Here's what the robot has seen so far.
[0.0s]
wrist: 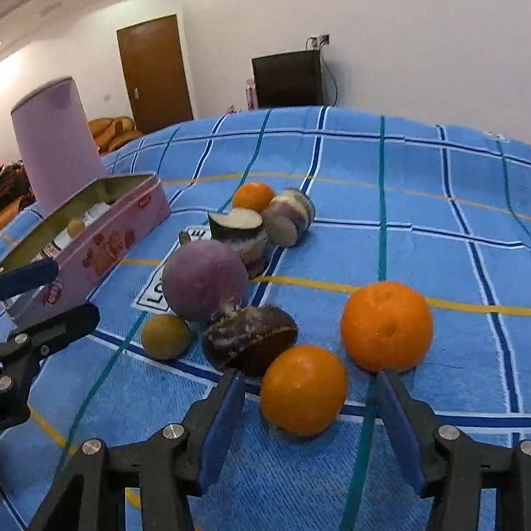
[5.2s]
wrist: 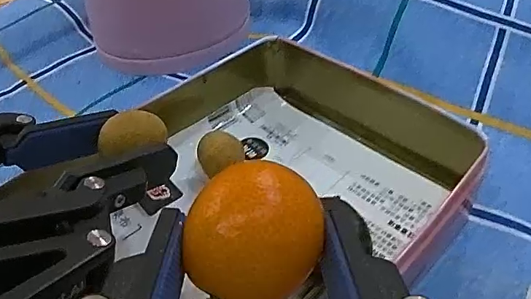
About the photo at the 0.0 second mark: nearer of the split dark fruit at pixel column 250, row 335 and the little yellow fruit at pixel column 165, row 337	split dark fruit
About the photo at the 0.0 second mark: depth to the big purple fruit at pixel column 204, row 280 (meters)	0.14
